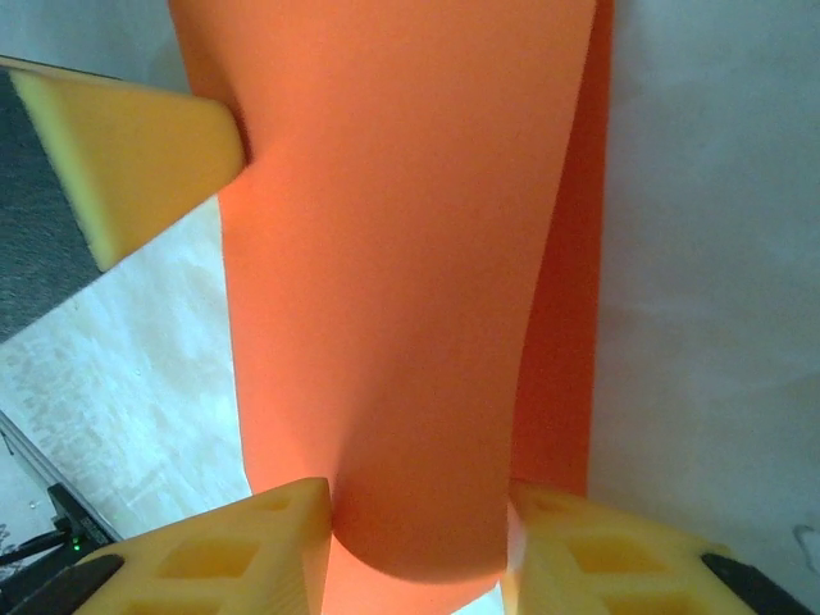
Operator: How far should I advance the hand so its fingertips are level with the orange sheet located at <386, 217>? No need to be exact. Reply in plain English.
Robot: Along where the gripper points, the separation between its tips and the orange sheet located at <386, 217> is 0.02 m.
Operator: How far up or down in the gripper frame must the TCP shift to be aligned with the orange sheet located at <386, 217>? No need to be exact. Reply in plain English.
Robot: In the gripper frame, the vertical correction needed to align with the orange sheet located at <386, 217> is 0.05 m up.
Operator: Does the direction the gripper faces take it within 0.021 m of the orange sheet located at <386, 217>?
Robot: nope
